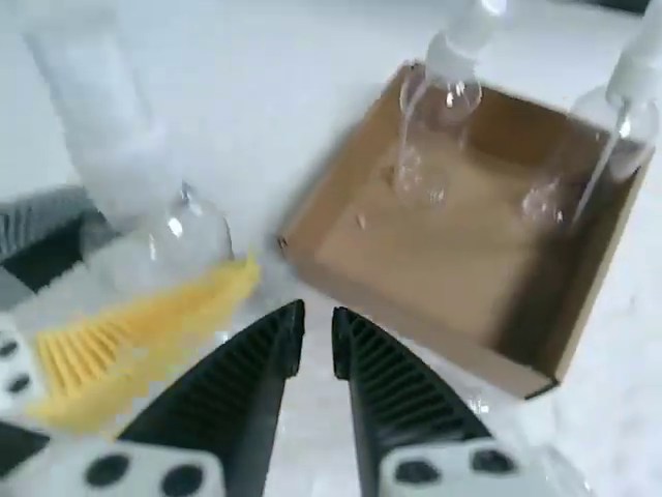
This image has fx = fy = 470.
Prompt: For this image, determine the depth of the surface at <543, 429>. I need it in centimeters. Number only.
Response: 24.9

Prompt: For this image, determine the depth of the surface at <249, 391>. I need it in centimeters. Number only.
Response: 9.8

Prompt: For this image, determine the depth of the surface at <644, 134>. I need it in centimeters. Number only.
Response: 21.0

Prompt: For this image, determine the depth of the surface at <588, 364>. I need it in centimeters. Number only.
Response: 26.2

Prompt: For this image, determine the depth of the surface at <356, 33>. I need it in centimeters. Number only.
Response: 39.3

